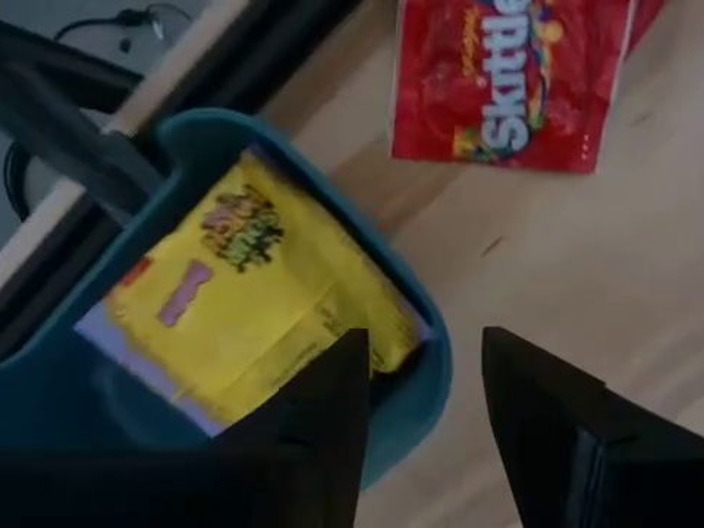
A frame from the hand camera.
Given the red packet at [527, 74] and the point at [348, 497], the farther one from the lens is the red packet at [527, 74].
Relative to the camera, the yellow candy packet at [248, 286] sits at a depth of 14 centimeters.
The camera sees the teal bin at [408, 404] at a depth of 13 centimeters.
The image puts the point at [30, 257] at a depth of 18 centimeters.
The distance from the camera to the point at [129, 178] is 16 centimeters.
